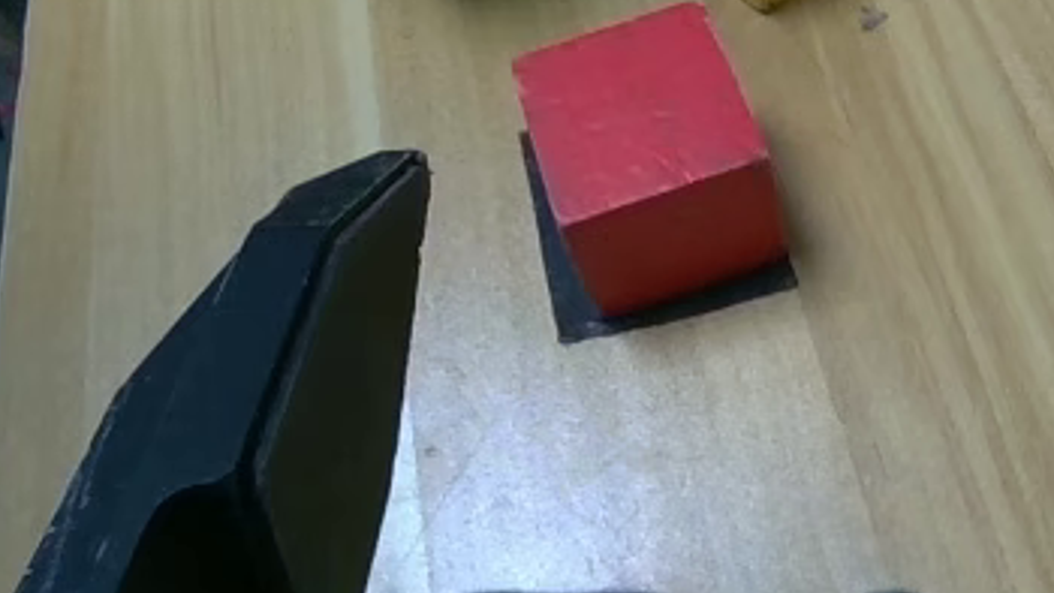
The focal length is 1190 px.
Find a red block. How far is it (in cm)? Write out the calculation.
Pixel: (642, 155)
Edges: (608, 26), (697, 291)
Size in pixels = sqrt((697 - 608)^2 + (291 - 26)^2) = 280 px
Physical size: about 5.5 cm
Depth = focal length * physical size / size in pixels = 1190 * 5.5 / 280 = 23.4 cm
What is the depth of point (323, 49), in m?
0.286
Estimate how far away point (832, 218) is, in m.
0.242
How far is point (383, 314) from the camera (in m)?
0.108
